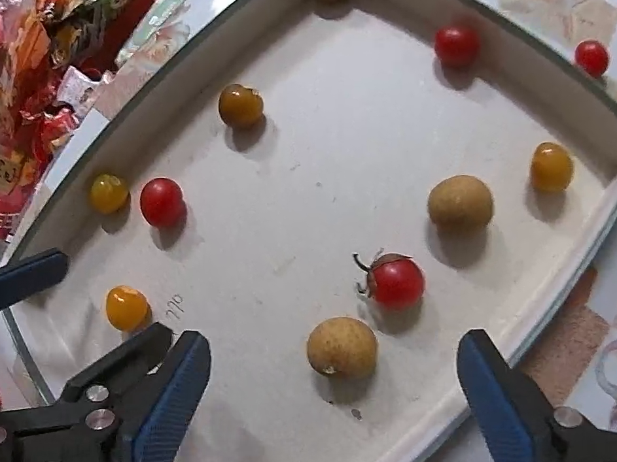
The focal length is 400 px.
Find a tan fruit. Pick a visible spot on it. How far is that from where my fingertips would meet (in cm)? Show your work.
Where the fingertips would meet: at (336, 343), depth ≈ 12.9 cm
Tan fruit: at (340, 346), depth ≈ 14.5 cm
Forward = object depth - fingertip depth = 14.5 - 12.9 = 1.6 cm
Right of the fingertips ≈ 0.2 cm
Down from the fingertips ≈ 0.6 cm
Total distance = √(forward² + right² + down²) = √(1.6² + 0.2² + 0.6²) = 1.7 cm
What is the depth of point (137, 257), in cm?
19.3
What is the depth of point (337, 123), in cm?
19.3
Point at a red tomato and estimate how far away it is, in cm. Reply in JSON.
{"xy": [162, 204], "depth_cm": 17.9}
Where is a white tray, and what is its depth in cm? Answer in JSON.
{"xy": [285, 455], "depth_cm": 16.1}
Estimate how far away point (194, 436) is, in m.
0.168
